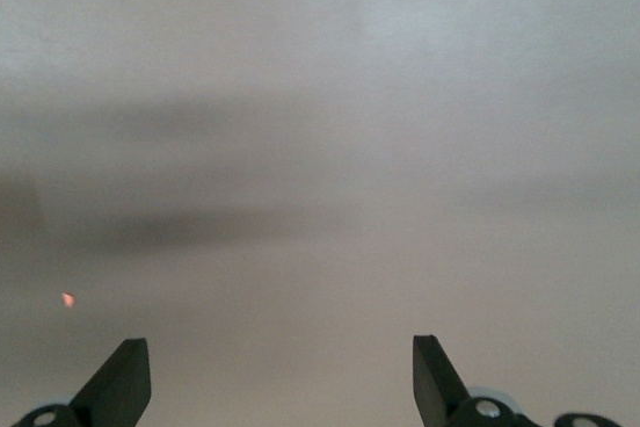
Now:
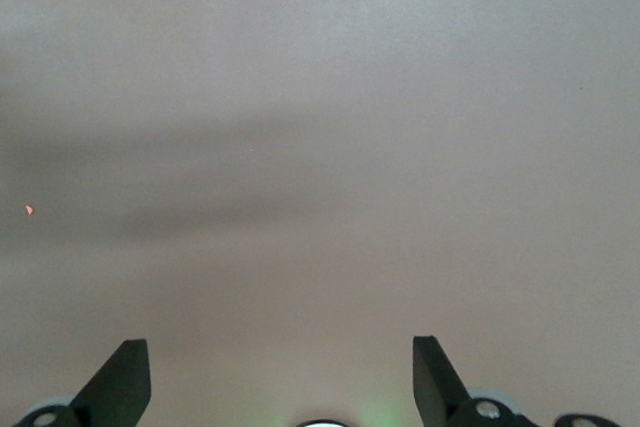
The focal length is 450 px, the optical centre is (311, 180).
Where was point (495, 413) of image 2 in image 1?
on the gripper
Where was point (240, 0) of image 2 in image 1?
[421, 22]
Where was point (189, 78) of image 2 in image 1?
[326, 132]
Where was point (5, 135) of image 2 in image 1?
[30, 199]
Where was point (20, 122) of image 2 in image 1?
[56, 182]
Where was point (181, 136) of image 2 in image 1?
[301, 214]
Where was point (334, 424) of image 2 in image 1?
out of view
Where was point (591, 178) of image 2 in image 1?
out of view
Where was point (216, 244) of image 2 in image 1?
[330, 363]
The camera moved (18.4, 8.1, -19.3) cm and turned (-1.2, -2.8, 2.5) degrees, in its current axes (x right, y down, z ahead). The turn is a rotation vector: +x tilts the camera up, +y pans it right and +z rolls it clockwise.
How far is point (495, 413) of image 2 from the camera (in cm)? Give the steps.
Same point in image 1: it moves with the camera, so can't triangulate
Estimated depth ≈ 10.1 cm
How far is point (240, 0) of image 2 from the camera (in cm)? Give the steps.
Same point in image 1: (421, 22)
Lens distortion: small
Corrected for the turn = (421, 22) rotated by (1.2, 2.8, -2.5) degrees = (438, 4)
Shift in x = 438 - 240 = 198 px
Pixels from centre = 438 - 311 = 127 px
Depth = (focal length * move right - pixels from centre * move ahead) / shift = (450 * 18.4 - 127 * (-19.3)) / 198 = (8280 - (-2451.1)) / 198 = 10731.1 / 198 = 54.2 cm
